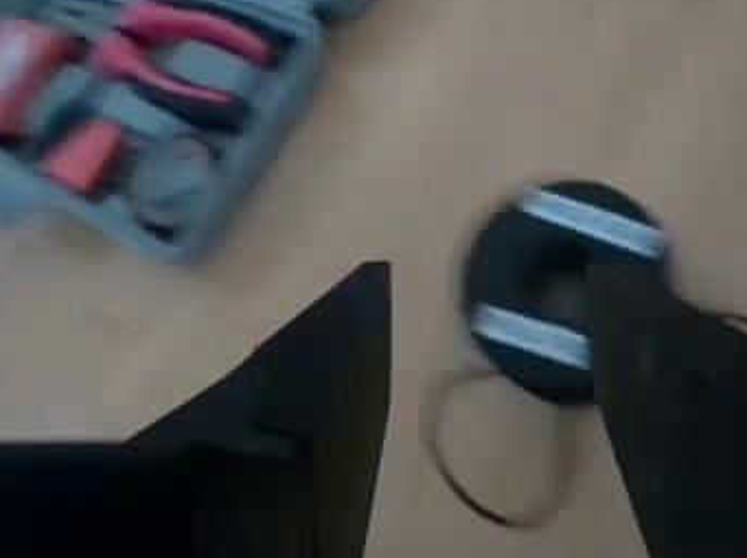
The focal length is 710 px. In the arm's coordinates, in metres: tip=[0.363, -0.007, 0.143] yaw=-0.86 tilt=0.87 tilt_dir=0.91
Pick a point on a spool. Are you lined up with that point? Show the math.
Spool: pixel (533, 324)
Going straight down, the gripper lands at: (557, 435)
Error right in the image ~ -0.002 m
Error up in the image ~ 0.027 m
Image right, in the arm's axes = (cos(yaw), sin(yaw)) = (cos(-0.86), sin(-0.86)) = (0.652, -0.758)
Image up, in the arm's axes = (-sin(yaw), cos(yaw)) = (0.758, 0.652)
Move = error right * image right + error up * image up = -0.002 * (0.652, -0.758) + 0.027 * (0.758, 0.652) = (0.019, 0.019) m
New position = tip + move = (0.363, -0.007) + (0.019, 0.019) = (0.382, 0.012) m
Length of the move = sqrt(0.019**2 + 0.019**2) = 0.027 m
Lined up (within 0.02 m)? 0.027 >= 0.02, so no
